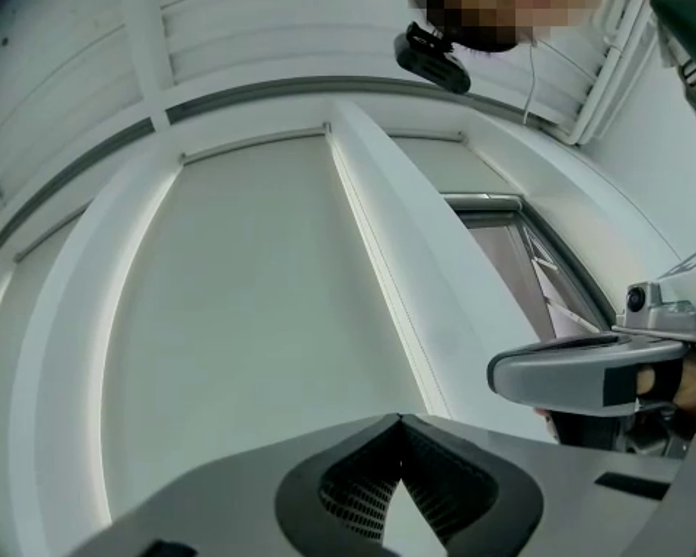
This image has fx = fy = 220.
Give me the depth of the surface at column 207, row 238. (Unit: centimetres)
Around 62.6 centimetres.
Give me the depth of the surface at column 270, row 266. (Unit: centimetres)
Around 54.0 centimetres.
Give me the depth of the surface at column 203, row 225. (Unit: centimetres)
Around 66.5 centimetres.
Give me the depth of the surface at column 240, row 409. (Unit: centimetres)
Around 34.9 centimetres.
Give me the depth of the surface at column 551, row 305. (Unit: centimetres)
Around 69.5 centimetres.
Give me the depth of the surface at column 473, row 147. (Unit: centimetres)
Around 108.1 centimetres.
